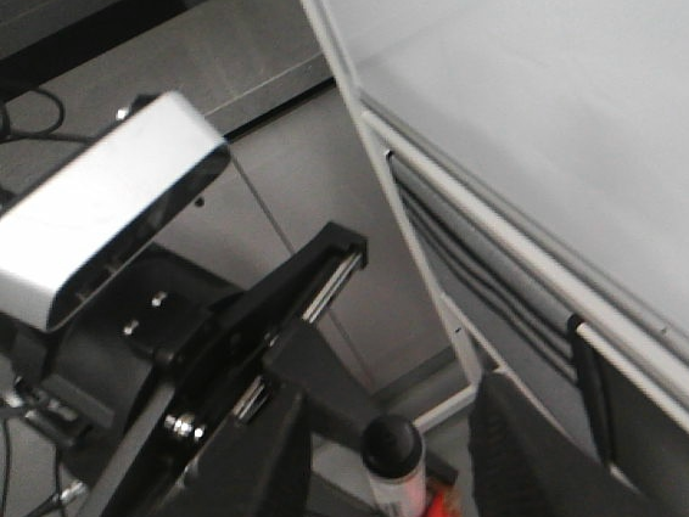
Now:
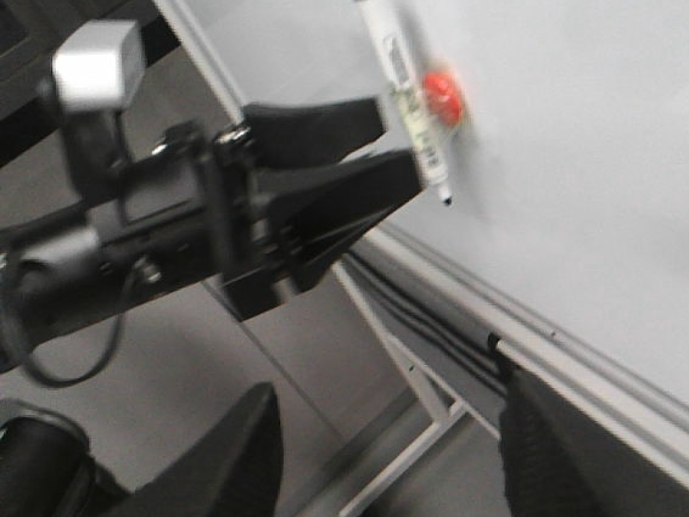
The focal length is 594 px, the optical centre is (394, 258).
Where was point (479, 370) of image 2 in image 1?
[545, 348]
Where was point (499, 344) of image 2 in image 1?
[581, 327]
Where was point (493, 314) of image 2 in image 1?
[587, 296]
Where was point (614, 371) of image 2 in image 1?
out of view
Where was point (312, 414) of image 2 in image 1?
[350, 356]
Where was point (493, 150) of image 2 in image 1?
[658, 117]
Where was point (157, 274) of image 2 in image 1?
moved
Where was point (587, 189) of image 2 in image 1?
out of view
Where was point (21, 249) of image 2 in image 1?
moved
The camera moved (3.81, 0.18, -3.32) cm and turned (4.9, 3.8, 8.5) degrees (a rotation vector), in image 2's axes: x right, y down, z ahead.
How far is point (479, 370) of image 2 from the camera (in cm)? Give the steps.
Match in image 1: (545, 348)
Lens distortion: small
Corrected for the turn = (545, 348) rotated by (-4.9, -3.8, -8.5) degrees = (521, 378)
Disparity in x = 521 - 479 = 42 px
Pixels from centre = 521 - 394 = 127 px
Depth = (focal length * move right - pixels from centre * move ahead) / disparity = (594 * 3.81 - 127 * (-3.32)) / 42 = (2263.14 - (-421.64)) / 42 = 2684.78 / 42 = 63.9 cm
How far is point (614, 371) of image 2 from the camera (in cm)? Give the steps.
Match in image 1: out of view, so can't triangulate
Depth by eye ≈ 36.1 cm
